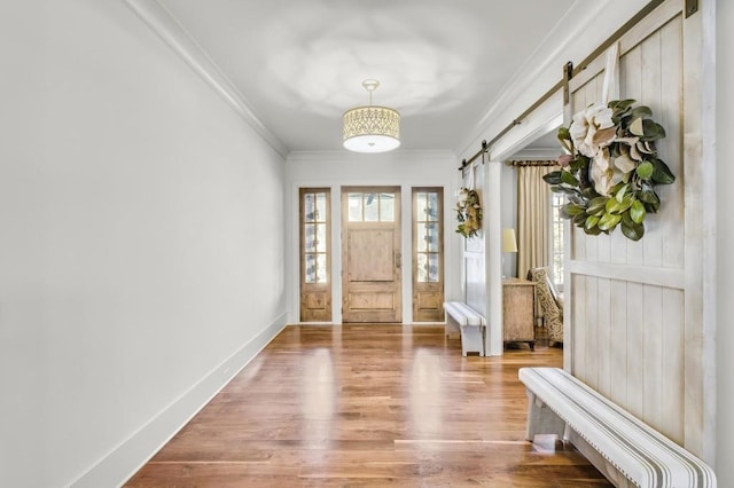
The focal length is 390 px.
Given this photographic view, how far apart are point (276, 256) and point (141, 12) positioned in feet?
11.8

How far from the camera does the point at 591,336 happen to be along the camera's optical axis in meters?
2.22

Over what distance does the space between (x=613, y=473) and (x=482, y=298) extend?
2.76 m

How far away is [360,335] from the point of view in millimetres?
5309

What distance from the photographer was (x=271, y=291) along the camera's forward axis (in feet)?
16.6

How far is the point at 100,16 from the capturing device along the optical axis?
1.90 meters

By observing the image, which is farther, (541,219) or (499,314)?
(541,219)

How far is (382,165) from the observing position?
600cm

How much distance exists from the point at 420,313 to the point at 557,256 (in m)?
2.25

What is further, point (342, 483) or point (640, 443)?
point (342, 483)

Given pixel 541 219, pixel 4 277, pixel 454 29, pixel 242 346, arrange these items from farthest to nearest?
pixel 541 219 → pixel 242 346 → pixel 454 29 → pixel 4 277

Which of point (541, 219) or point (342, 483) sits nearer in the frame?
point (342, 483)

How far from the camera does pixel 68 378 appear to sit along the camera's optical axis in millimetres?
1666

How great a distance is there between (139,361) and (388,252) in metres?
4.26

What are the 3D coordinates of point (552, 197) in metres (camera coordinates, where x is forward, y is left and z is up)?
(5.84, -2.78, 0.70)

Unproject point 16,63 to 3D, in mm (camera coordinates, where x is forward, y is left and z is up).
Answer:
(1455, 1311, 676)

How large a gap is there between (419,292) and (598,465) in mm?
4050

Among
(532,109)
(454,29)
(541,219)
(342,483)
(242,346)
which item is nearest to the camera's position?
(342,483)

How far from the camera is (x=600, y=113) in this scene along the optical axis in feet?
5.68

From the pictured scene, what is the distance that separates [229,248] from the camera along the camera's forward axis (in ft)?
11.8

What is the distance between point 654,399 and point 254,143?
160 inches

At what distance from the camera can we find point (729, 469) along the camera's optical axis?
141 cm

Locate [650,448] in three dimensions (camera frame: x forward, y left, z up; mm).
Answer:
(1526, -1114, -804)
